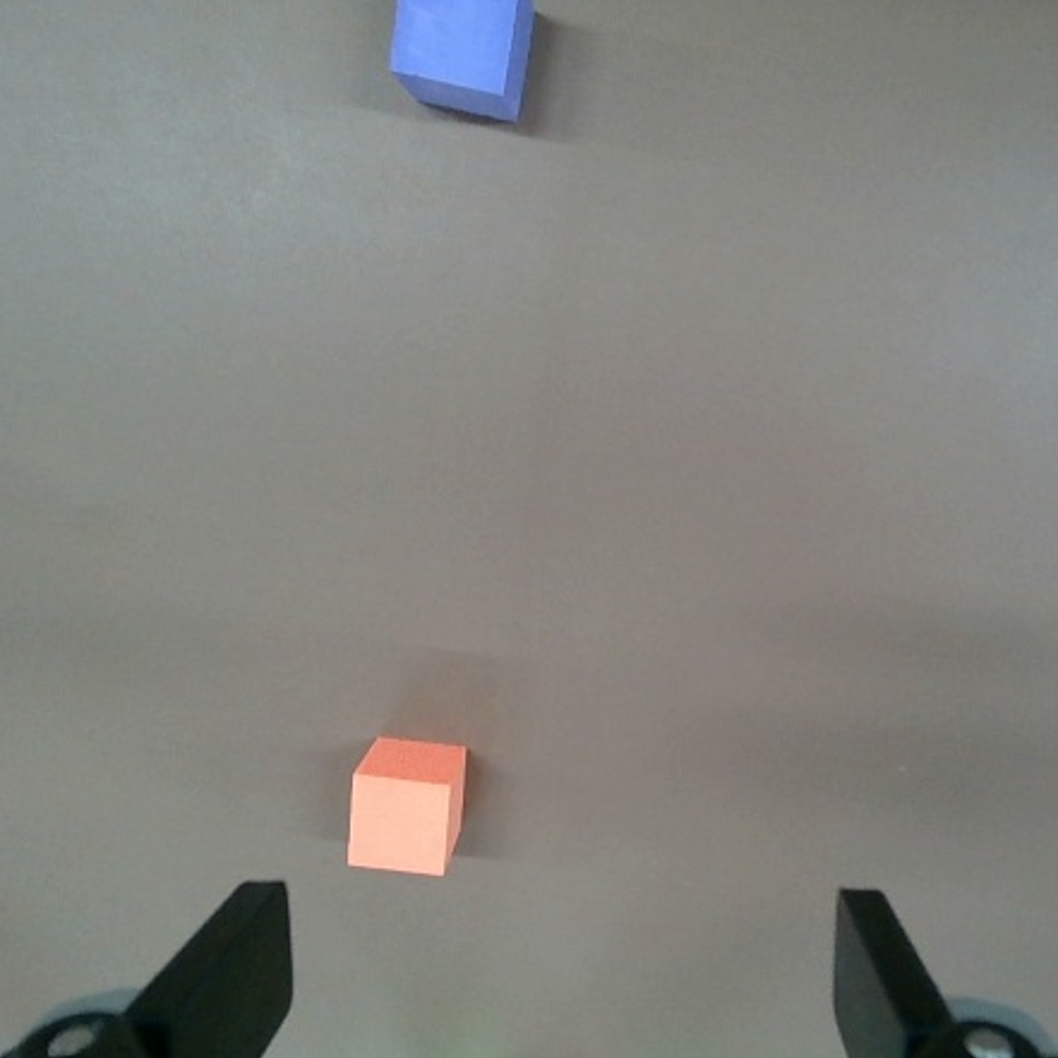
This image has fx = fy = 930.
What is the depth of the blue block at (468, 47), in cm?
46.5
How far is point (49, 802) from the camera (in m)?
0.628
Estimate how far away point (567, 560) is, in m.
0.592
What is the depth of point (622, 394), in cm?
56.8
